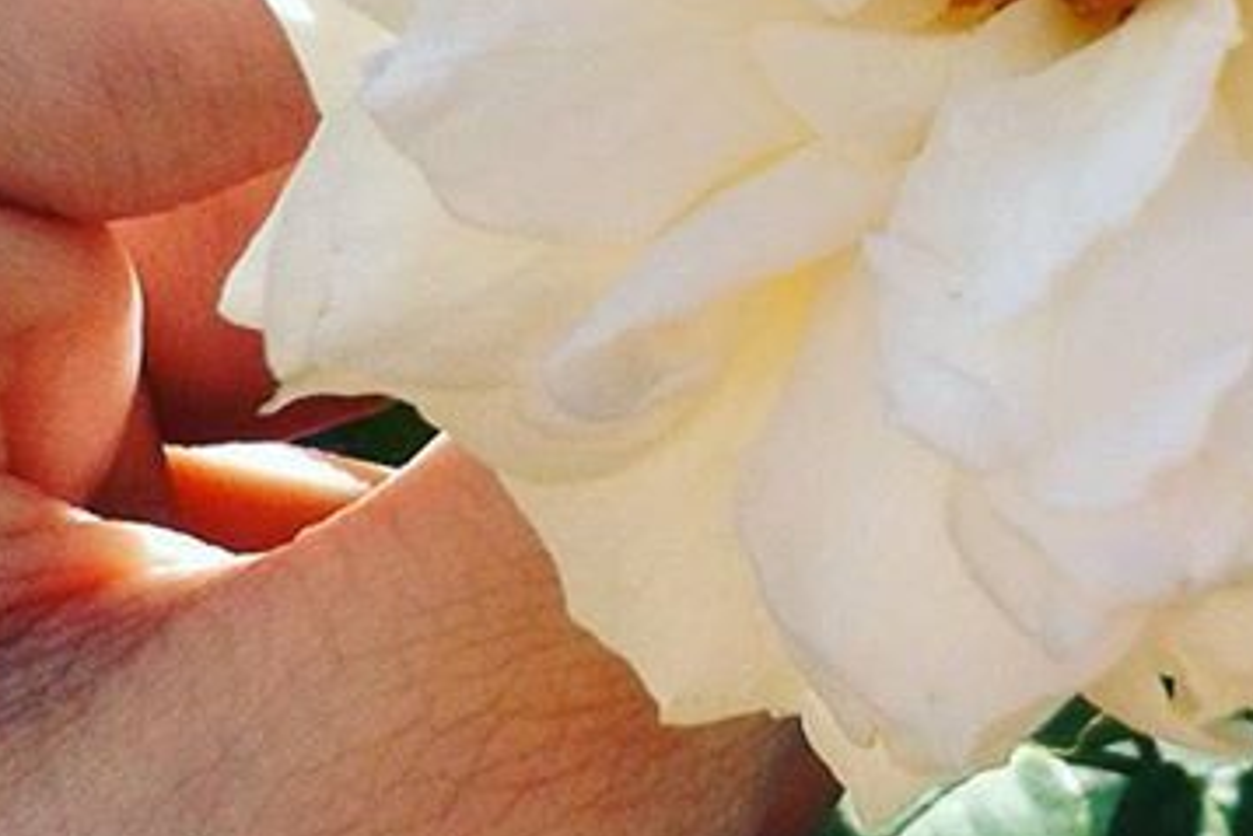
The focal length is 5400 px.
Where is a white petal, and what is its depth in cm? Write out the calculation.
Pixel: (880, 561)
Endpoints: (796, 358), (964, 767)
Span in pixels = √((964 - 796)² + (767 - 358)²) = 442 px
True span ≈ 1.9 cm
Depth = focal length × true span / span in pixels = 5400 × 1.9 / 442 = 23.2 cm
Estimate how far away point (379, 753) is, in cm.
26.1
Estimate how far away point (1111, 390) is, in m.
0.222
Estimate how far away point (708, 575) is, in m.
0.236
